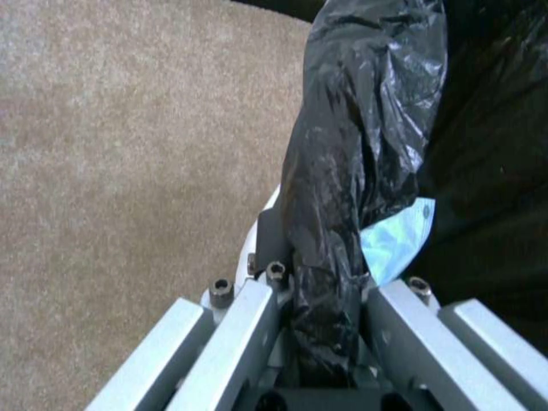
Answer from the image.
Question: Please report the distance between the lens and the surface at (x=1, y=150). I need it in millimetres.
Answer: 349 millimetres from the camera.

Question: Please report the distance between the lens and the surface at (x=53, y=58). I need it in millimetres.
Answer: 399 millimetres from the camera.

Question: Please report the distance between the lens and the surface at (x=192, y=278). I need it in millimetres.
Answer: 394 millimetres from the camera.

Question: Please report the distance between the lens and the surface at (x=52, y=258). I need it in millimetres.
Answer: 340 millimetres from the camera.

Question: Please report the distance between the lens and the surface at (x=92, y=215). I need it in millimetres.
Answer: 368 millimetres from the camera.

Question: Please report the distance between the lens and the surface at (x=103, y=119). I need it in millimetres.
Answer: 404 millimetres from the camera.

